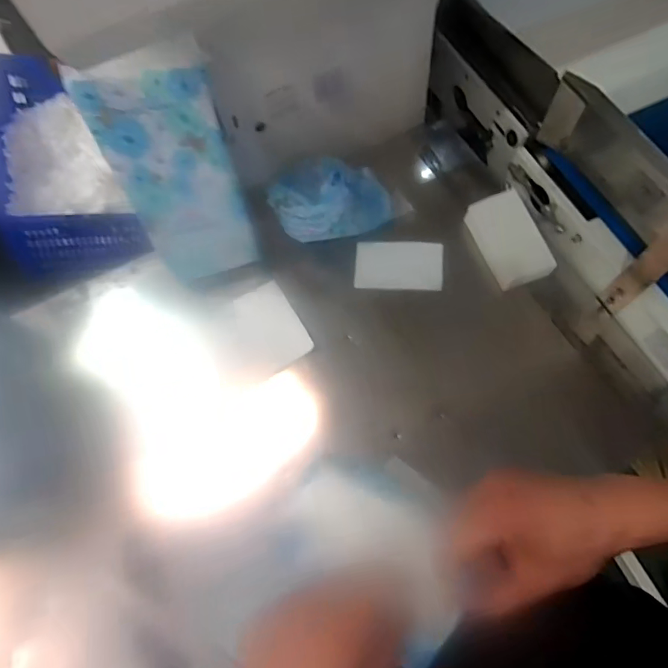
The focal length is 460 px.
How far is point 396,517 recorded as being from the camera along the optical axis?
0.332 metres

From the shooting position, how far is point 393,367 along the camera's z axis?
2.529 ft

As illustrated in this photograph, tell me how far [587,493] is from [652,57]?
3.019 ft

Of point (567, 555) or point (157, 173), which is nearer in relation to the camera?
point (567, 555)

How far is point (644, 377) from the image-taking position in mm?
716

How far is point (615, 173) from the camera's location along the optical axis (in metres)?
0.689

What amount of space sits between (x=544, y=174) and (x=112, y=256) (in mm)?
1237

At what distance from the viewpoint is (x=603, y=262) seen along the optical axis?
2.345 feet

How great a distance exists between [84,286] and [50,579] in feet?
1.548

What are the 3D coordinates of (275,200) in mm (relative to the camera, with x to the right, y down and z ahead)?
(-95, -220, 759)

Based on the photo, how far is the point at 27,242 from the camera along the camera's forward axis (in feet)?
4.286

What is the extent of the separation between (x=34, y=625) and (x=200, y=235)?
24.35 inches

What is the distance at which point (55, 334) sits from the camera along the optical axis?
0.796 meters

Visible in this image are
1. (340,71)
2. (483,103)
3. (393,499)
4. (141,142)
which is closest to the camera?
(393,499)

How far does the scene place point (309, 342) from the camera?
757mm

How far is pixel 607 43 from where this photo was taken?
85.9 cm

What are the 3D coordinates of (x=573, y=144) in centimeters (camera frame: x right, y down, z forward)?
(39.5, -31.3, 73.8)

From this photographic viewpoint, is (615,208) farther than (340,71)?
No

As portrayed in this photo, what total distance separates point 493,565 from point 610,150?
65.8 cm

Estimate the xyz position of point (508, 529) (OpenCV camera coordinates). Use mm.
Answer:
(118, 131, 308)

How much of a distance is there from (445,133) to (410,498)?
0.854 meters

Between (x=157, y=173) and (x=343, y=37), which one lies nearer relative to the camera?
(x=157, y=173)

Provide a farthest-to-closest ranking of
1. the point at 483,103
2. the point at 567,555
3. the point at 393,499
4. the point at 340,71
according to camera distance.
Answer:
the point at 483,103 → the point at 340,71 → the point at 393,499 → the point at 567,555
